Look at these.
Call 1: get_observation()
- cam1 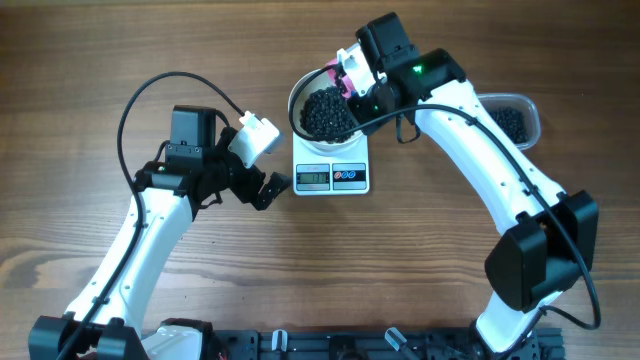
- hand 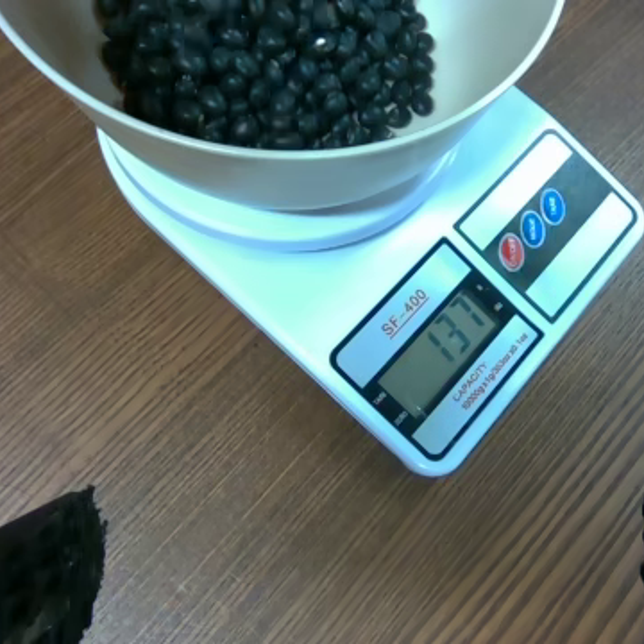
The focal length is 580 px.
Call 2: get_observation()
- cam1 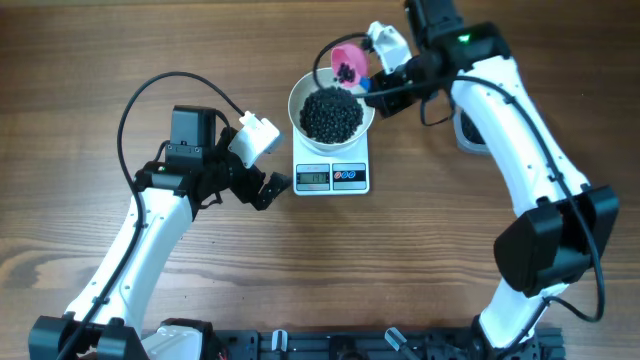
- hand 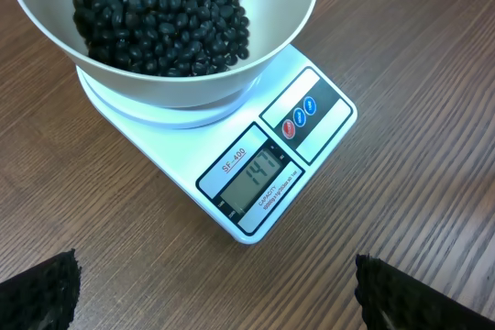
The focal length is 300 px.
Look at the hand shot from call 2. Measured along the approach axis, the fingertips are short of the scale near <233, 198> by 11cm.
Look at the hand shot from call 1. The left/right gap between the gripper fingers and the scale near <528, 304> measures 6cm right.
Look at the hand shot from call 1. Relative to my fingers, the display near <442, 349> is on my right.
